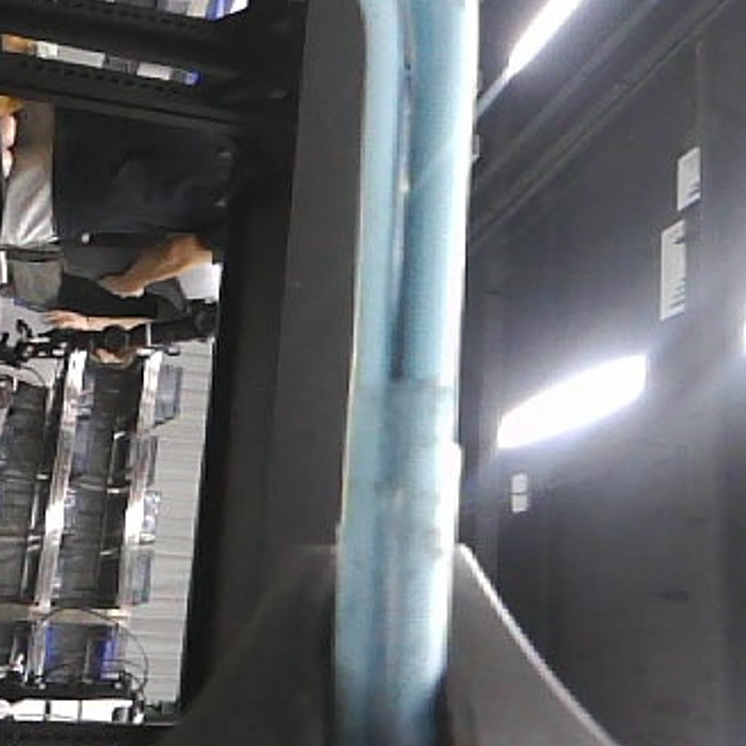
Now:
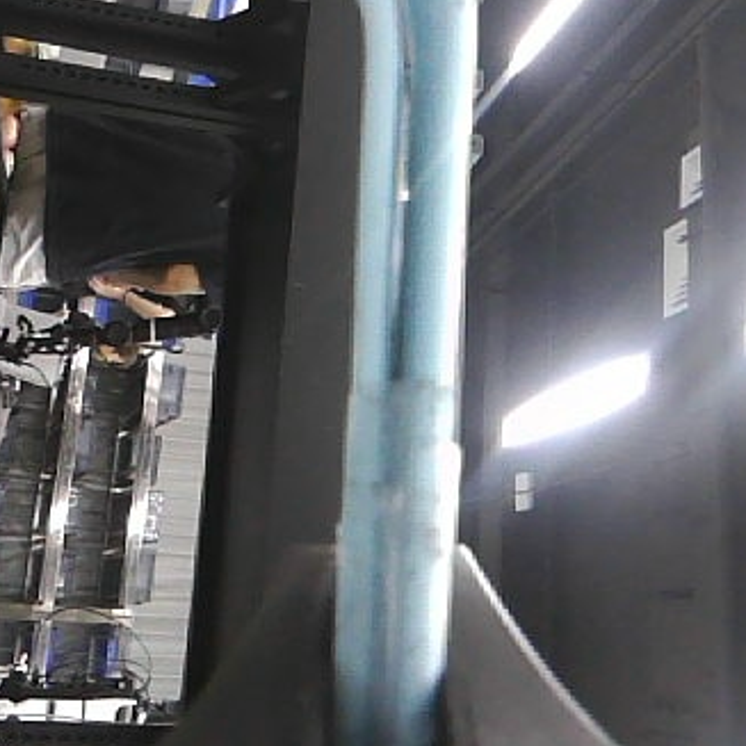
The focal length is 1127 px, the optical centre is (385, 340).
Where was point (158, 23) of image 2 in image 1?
[156, 22]
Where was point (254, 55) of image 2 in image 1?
[253, 54]
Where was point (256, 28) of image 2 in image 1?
[255, 27]
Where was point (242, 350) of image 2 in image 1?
[239, 351]
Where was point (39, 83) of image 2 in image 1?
[37, 82]
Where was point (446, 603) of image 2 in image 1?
on the gripper
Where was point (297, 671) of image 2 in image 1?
on the gripper
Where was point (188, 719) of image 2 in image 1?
on the gripper
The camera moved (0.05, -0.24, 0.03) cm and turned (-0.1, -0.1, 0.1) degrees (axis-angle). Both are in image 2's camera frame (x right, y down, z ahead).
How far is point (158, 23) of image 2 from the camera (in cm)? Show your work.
Match in image 1: (156, 22)
Lens distortion: small
Without the rotation = (156, 22) rotated by (0.1, 0.1, -0.1) degrees = (157, 20)
Disparity in y = 20 − 23 = -3 px, too small to triangulate
Estimated depth ≈ 191.8 cm
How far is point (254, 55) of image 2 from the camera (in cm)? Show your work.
Match in image 1: (253, 54)
Lens distortion: small
Without the rotation = (253, 54) rotated by (0.1, 0.1, -0.1) degrees = (254, 52)
Disparity in y = 52 − 55 = -3 px, too small to triangulate
Estimated depth ≈ 195.5 cm
